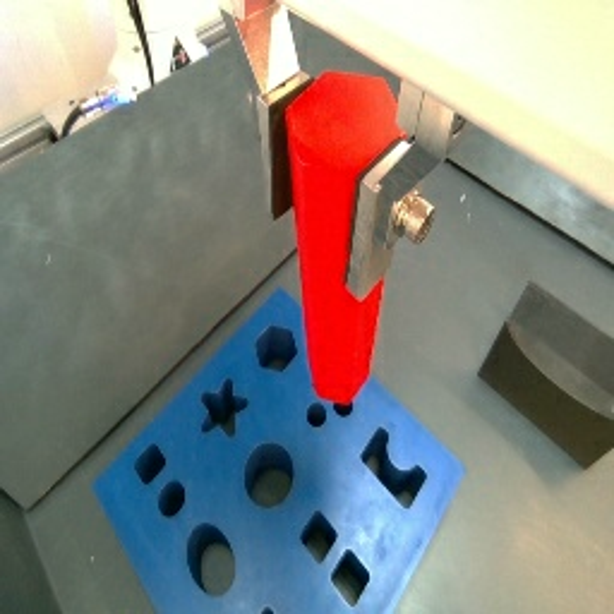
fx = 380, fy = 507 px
- Camera-to-point x=25, y=200 range? Roughly is fine.
- The range from the camera to point x=25, y=200 is 33 cm.
- Report the depth value at the blue block at pixel x=284, y=473. Roughly is fine.
- As far as I can tell, the blue block at pixel x=284, y=473 is 36 cm from the camera.
- Measure how much further back point x=37, y=137 is relative to point x=80, y=440. Roughly is fine.
- Relative to the camera, point x=37, y=137 is deeper than point x=80, y=440 by 29 cm.
- Hey, which is nearer the camera, point x=468, y=253 or point x=581, y=514?
- Comparing point x=468, y=253 and point x=581, y=514, the smaller distance from the camera belongs to point x=581, y=514.
- What's the distance between point x=420, y=372 and the blue block at pixel x=284, y=473? Roughly is fine.
- From point x=420, y=372 to the blue block at pixel x=284, y=473 it is 17 cm.
- need distance point x=37, y=137 to point x=581, y=514
Roughly is fine.
- The straight-line distance between point x=37, y=137 and point x=581, y=514 is 87 cm.
- depth from camera for point x=420, y=372
Roughly is fine.
- Point x=420, y=372 has a depth from the camera of 42 cm.
- Tell me the distance between point x=380, y=334 and point x=80, y=440. Roughly is fine.
- distance from point x=380, y=334 to point x=80, y=440 is roughly 33 cm
